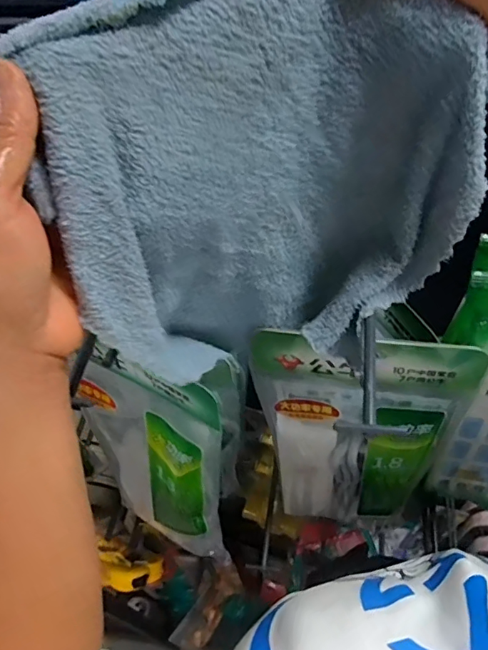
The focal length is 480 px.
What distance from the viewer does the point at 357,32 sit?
0.23m

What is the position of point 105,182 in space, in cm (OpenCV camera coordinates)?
(-5.8, -5.9, 21.2)

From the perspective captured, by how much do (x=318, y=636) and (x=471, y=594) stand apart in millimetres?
87

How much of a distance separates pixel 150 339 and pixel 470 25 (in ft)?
0.68

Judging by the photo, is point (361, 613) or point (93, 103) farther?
point (361, 613)

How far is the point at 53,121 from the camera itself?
0.667 ft

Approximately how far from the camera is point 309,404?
383 millimetres

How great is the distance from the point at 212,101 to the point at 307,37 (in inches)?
2.14

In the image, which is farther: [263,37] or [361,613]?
[361,613]

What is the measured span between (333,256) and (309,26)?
0.14 metres

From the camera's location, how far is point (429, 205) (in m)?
0.28

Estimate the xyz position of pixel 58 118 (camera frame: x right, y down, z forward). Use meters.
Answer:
(-0.073, -0.081, 0.203)

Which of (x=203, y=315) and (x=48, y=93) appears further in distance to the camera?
(x=203, y=315)

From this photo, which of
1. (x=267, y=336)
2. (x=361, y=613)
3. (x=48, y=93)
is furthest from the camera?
(x=267, y=336)

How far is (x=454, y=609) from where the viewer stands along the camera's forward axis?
0.25m

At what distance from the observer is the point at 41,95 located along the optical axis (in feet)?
0.67

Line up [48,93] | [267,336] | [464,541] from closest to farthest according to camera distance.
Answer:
1. [48,93]
2. [267,336]
3. [464,541]

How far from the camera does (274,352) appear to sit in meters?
0.34

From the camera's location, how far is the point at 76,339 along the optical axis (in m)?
0.23

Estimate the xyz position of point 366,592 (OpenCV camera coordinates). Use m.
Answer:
(0.077, 0.169, 0.290)

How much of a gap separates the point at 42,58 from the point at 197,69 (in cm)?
6.0

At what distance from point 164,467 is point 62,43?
311 millimetres

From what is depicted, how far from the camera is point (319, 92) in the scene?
0.25 m
